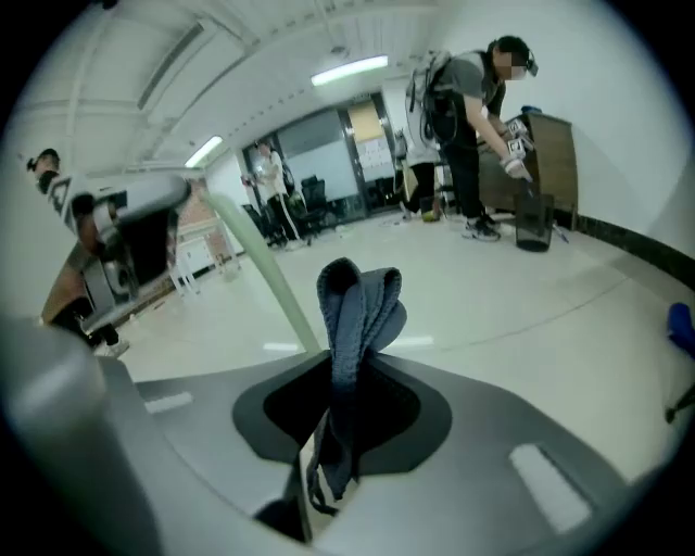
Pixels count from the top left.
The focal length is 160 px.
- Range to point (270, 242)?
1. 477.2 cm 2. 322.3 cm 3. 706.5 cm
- 2
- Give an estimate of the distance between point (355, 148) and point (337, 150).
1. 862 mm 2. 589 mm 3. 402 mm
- 3
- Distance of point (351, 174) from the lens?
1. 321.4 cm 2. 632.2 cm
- 1
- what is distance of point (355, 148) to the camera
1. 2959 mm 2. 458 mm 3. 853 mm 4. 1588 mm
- 1
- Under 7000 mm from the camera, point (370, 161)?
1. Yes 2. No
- 1
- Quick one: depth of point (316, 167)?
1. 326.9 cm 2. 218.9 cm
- 1
